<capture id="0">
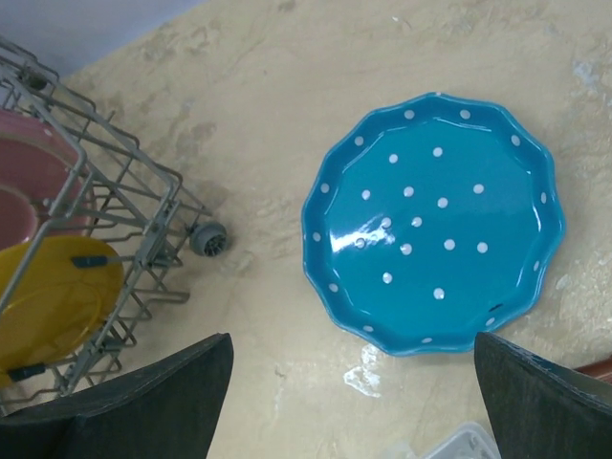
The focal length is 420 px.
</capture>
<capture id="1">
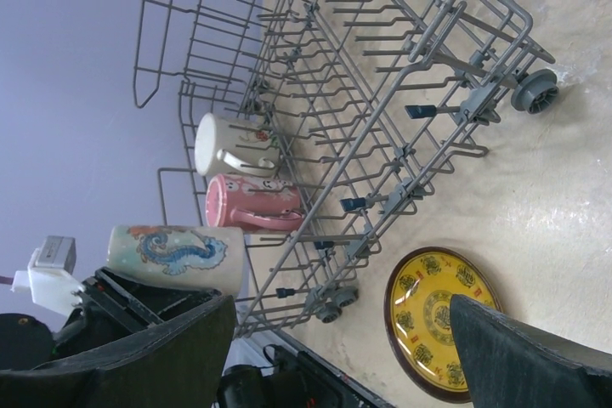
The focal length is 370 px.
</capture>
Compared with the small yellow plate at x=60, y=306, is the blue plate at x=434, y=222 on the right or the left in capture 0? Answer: right
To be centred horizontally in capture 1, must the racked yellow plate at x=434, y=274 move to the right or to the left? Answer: left
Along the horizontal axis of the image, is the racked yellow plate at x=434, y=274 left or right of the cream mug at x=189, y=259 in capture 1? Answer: right
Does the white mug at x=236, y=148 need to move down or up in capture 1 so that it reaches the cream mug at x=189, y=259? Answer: down
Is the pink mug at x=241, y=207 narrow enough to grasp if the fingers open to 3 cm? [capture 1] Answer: No.
